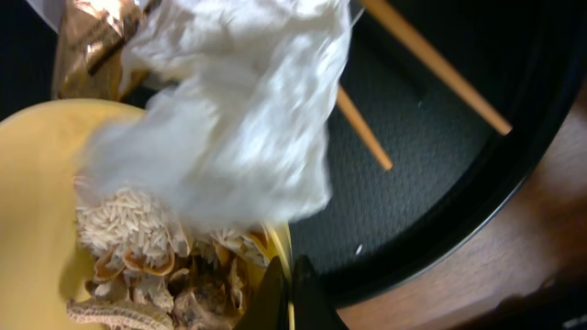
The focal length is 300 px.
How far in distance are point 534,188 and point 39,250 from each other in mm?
282

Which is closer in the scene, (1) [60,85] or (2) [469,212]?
(1) [60,85]

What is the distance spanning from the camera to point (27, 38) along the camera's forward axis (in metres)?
0.16

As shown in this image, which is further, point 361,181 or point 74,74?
point 361,181

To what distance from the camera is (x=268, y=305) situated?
0.06 metres

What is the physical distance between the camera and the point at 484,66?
176 mm

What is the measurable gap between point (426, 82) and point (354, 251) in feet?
0.39

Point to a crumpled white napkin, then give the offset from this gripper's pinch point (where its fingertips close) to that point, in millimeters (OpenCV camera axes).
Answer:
(238, 119), offset (-20, -51, 15)

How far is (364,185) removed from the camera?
0.19 m

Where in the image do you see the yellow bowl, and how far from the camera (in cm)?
(36,202), 11.9 cm

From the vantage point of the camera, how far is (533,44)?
0.17m

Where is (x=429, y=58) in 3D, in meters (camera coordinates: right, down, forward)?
(0.079, -0.062, 0.173)

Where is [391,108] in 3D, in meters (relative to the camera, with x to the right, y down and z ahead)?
(0.058, -0.034, 0.179)

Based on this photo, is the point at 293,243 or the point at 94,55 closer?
the point at 94,55

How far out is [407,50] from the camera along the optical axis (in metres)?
0.17

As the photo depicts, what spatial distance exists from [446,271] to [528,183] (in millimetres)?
82

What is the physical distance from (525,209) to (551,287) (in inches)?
2.87

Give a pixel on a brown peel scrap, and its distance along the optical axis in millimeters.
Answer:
[92,46], 122 millimeters

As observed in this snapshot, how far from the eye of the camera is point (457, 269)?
0.21m

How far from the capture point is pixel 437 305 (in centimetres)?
22.0
